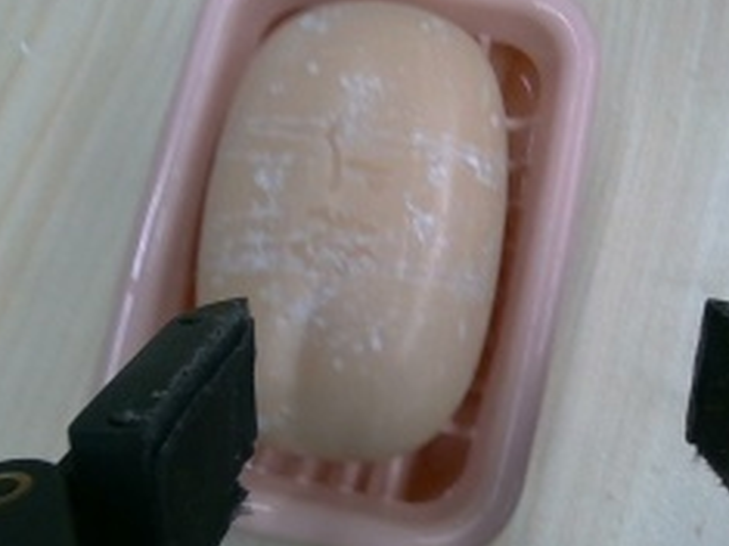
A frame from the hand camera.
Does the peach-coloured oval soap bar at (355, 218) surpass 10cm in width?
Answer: no
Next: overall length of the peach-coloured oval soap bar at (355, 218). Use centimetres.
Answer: 8.9cm
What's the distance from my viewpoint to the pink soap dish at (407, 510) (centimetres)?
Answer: 13.0cm
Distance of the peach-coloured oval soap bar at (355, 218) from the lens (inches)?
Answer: 4.8in
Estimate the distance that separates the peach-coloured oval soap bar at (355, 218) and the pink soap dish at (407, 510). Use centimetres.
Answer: 5.7cm
